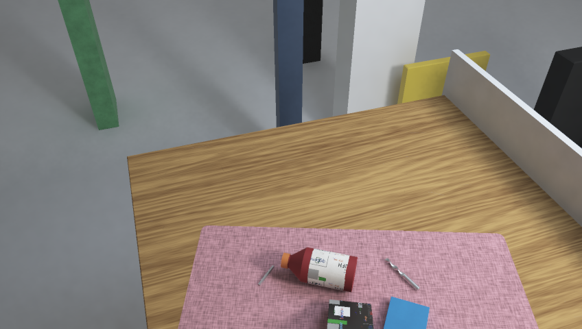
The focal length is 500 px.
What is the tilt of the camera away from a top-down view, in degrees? 50
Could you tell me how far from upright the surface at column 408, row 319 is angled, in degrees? 90
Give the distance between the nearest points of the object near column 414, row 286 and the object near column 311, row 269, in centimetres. 7.1
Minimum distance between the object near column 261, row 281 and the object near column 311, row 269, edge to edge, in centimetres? 2.5
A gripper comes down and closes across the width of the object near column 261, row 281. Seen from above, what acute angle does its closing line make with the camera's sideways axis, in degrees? 31
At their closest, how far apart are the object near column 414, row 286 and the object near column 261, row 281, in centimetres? 22.8
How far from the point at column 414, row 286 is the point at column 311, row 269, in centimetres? 21.0
